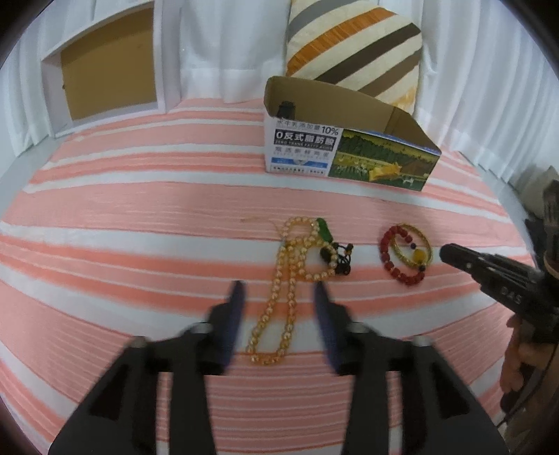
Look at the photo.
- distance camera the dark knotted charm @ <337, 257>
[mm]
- 192 millimeters.
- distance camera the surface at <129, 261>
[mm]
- 172 millimeters.
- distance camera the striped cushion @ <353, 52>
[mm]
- 349 millimeters.
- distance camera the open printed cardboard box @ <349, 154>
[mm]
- 262 millimeters.
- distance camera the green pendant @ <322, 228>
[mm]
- 223 millimeters.
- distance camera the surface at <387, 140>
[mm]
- 240 millimeters.
